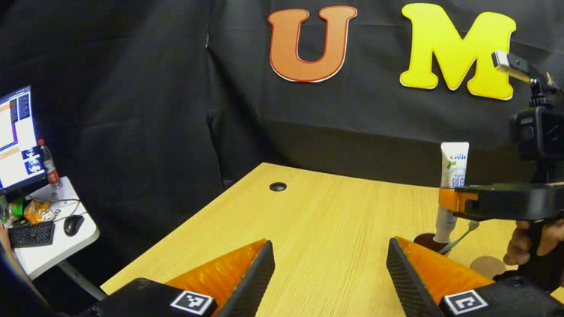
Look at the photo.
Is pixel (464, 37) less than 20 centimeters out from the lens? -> no
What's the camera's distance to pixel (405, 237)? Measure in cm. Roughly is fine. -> 46 centimeters from the camera.
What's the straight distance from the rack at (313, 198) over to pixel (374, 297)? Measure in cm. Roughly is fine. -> I can't find the rack in this picture.
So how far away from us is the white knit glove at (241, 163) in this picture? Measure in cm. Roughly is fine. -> I can't tell, because I don't see any white knit glove.
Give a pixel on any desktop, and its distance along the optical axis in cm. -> (322, 231), 52 centimeters
